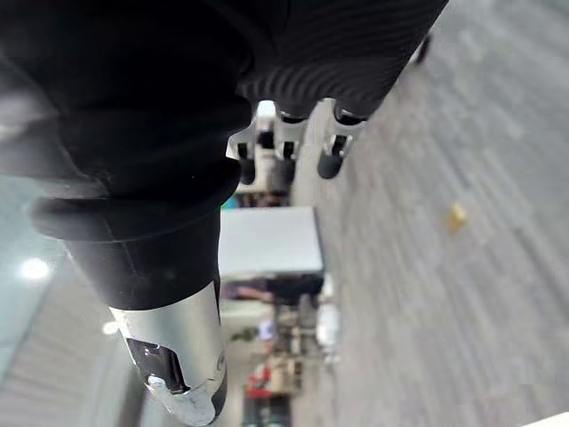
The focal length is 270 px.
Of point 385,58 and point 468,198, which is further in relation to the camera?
point 468,198

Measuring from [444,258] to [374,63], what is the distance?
1.46m

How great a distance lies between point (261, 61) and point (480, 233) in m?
1.28

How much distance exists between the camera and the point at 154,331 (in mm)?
82

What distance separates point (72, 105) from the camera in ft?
0.14

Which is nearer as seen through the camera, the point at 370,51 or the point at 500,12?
the point at 370,51

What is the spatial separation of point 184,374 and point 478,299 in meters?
1.31

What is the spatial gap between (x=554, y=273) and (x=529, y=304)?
0.14m

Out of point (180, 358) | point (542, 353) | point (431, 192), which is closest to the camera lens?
point (180, 358)

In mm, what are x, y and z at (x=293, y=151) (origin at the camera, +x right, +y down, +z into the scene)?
(12, -50, 188)

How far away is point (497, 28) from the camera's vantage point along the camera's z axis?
91.5 cm

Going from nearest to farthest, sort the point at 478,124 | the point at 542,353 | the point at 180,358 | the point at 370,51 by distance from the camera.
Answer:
the point at 370,51 → the point at 180,358 → the point at 542,353 → the point at 478,124

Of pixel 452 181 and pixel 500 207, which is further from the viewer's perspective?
pixel 452 181

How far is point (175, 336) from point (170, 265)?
2.8 centimetres

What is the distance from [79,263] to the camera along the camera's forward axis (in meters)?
0.07

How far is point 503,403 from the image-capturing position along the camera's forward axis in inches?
37.55

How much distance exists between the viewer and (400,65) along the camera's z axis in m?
0.07

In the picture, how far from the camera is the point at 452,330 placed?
4.081 feet

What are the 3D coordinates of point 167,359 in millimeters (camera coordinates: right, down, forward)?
(-35, 44, 88)

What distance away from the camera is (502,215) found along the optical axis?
0.94 metres

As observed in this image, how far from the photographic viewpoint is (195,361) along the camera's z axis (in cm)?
9.2

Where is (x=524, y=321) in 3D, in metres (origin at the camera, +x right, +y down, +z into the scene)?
(0.809, 0.321, 0.875)

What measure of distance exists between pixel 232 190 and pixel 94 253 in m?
0.04
